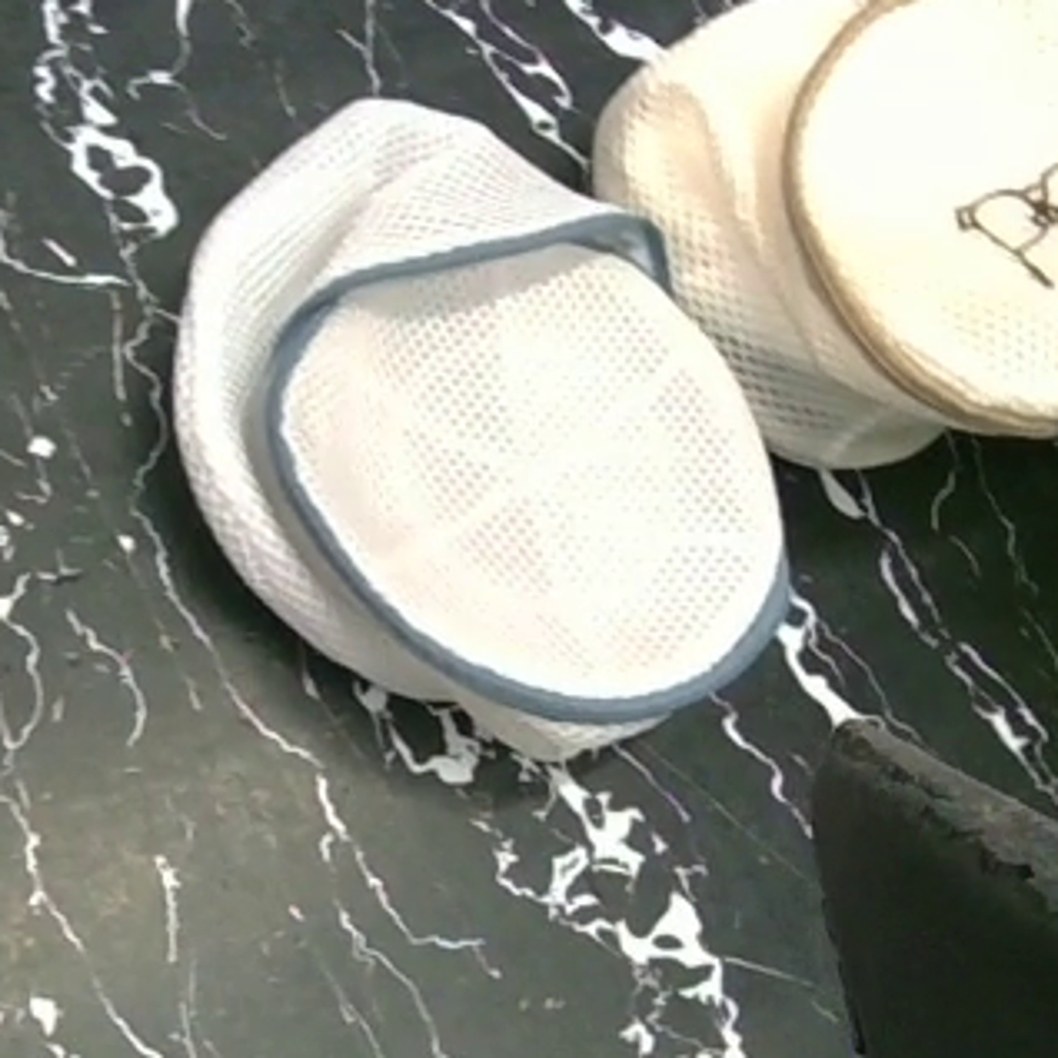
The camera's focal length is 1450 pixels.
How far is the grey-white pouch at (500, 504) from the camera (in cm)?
41.3
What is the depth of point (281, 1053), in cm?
36.8
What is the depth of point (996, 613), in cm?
50.8
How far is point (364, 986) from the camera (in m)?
0.381
